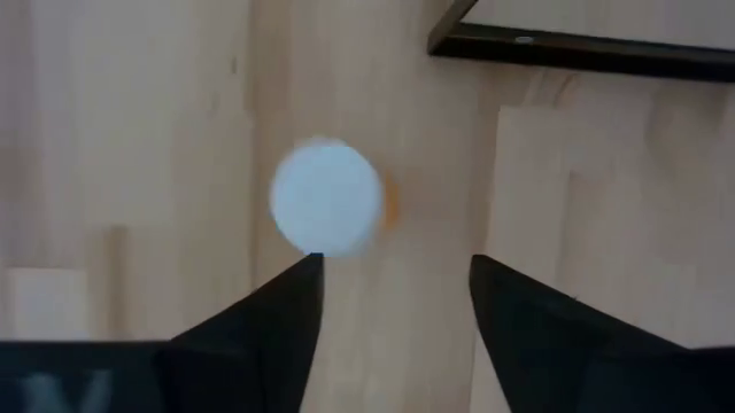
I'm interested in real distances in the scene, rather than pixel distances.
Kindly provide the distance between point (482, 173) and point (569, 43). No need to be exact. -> Around 0.08 m.
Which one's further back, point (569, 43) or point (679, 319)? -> Point (679, 319).
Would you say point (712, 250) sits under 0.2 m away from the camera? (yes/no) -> No.
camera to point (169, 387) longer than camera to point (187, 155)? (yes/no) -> No.
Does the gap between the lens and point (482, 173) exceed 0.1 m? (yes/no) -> Yes.
